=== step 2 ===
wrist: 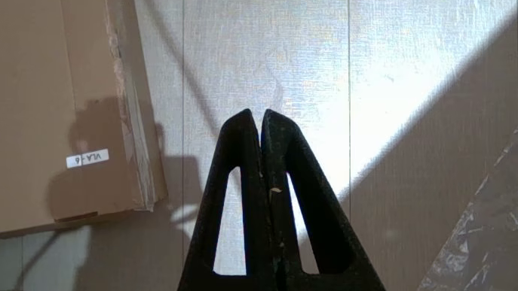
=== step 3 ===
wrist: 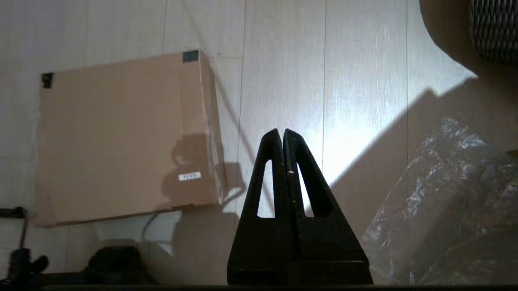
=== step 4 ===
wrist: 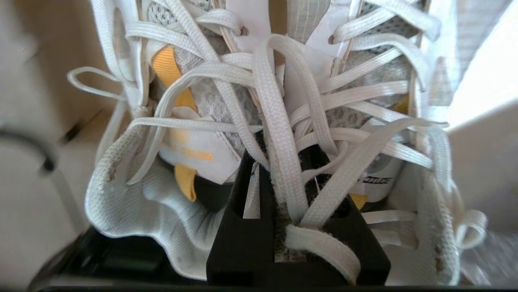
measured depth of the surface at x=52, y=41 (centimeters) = 32.2
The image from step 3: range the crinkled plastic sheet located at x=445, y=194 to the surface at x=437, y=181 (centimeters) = 3.3
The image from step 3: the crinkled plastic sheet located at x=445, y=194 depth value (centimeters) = 58.0
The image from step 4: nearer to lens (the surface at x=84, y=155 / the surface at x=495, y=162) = surface at x=84, y=155
